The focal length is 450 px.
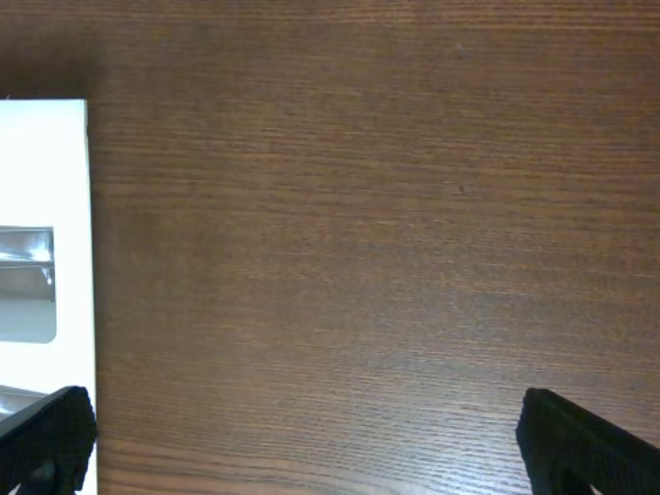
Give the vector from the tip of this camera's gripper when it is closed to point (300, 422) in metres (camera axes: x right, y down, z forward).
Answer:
(-0.011, 0.067, 0.163)

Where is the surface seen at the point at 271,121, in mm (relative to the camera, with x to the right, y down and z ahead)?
(-33, -70, 247)

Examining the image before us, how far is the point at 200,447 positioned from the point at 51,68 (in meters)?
0.24

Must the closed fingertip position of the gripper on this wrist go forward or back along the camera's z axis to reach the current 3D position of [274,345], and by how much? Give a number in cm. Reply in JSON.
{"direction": "forward", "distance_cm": 16.0}

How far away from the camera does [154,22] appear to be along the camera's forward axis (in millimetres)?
244

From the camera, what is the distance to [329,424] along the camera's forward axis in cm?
25.7

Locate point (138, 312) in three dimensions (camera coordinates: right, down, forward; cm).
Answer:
(-11.3, 3.8, 25.5)

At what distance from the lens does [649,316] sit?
0.824 ft

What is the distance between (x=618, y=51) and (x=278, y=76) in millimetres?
180

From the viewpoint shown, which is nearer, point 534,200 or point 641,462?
point 641,462

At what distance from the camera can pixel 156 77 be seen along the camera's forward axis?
246 millimetres

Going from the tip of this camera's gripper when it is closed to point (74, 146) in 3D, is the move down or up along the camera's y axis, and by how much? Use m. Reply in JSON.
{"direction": "up", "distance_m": 0.081}

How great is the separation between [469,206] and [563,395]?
0.12 m

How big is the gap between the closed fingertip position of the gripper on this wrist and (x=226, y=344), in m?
0.17

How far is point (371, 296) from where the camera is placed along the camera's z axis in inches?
9.93

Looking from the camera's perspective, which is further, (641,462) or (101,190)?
(101,190)

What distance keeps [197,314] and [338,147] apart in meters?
0.12

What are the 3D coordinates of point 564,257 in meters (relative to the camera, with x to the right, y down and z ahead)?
(0.127, 0.006, 0.250)

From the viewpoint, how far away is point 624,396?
254 mm

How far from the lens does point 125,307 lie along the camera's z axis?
0.26 metres

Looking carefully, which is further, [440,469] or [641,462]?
[440,469]

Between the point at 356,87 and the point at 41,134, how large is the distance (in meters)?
0.16

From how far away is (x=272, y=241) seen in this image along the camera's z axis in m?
0.25

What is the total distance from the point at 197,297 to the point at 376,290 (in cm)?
10.2

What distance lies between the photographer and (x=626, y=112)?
0.24 m
